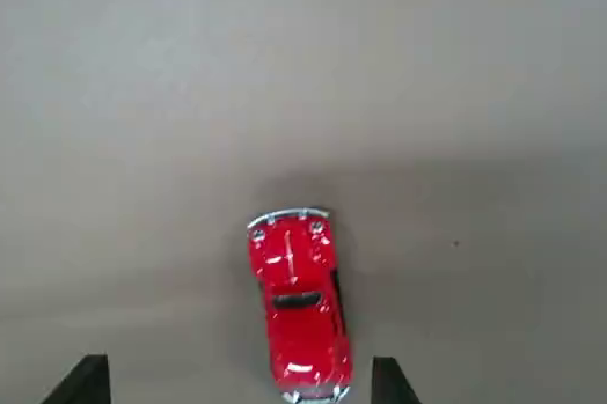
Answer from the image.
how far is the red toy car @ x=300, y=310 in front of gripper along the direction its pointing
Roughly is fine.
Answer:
about 8 centimeters
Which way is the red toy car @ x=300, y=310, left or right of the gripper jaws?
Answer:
right
